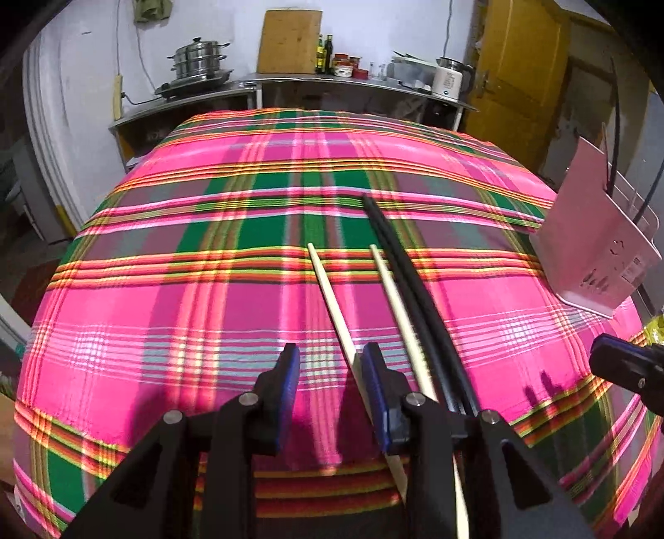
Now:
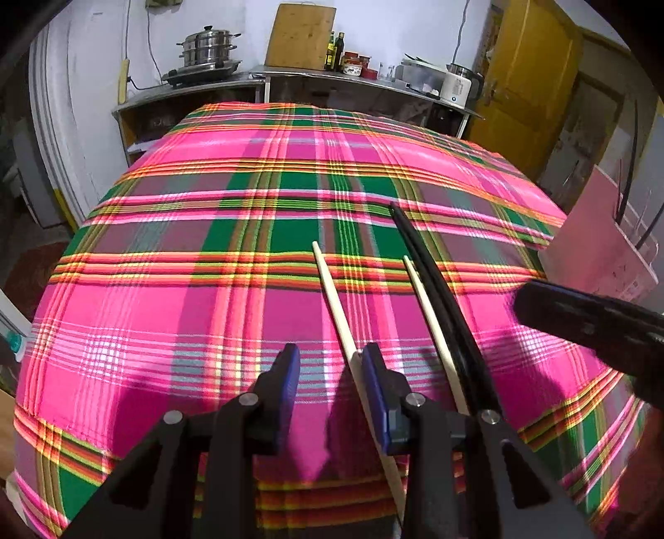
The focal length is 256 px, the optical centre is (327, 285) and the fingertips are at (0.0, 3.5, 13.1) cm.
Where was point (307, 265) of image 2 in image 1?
[271, 259]
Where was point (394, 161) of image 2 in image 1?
[371, 154]
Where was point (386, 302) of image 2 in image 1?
[349, 291]
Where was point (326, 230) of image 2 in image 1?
[292, 224]
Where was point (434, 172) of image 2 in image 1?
[414, 162]
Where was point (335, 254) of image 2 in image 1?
[299, 247]
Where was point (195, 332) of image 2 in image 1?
[163, 325]
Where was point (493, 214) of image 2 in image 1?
[478, 199]
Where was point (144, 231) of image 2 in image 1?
[128, 238]
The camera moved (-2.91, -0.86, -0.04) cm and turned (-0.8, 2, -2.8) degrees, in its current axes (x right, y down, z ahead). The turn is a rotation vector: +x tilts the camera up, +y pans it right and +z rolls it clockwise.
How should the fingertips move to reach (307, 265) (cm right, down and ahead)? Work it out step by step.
Same point in image 1: (271, 259)
Lens distortion: small
Corrected for the turn = (271, 259) rotated by (0.8, -2, 2.8) degrees = (263, 252)
Parallax in x = 263 - 307 = -44 px
Pixels from centre = 263 - 327 = -64 px
Depth = (focal length * move right - pixels from centre * move ahead) / parallax = (256 * (-2.91) - (-64) * (-0.04)) / (-44) = (-744.96 - 2.56) / (-44) = -747.52 / (-44) = 17.0 cm
Right of the camera = (x - centre x) * depth / focal length = (307 - 327) * 17.0 / 256 = -1.3 cm
Down from the camera = (y - centre y) * depth / focal length = (265 - 285) * 17.0 / 256 = -1.3 cm
From the fingertips = (right, down, depth) - fingertips = (-1.3, -1.3, 17.0) - (0.0, 3.5, 13.1) = (-1.3, -4.8, 3.9) cm
Between the fingers? no
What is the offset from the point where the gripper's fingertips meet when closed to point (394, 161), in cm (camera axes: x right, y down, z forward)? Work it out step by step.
Same point in image 1: (371, 154)
Lens distortion: too large to triangulate
Depth by eye ~ 27.2 cm
Right of the camera ~ 8.0 cm
Down from the camera ~ -14.8 cm
From the fingertips = (right, down, depth) - fingertips = (8.0, -14.8, 27.2) - (0.0, 3.5, 13.1) = (8.0, -18.3, 14.1) cm
Between the fingers? no
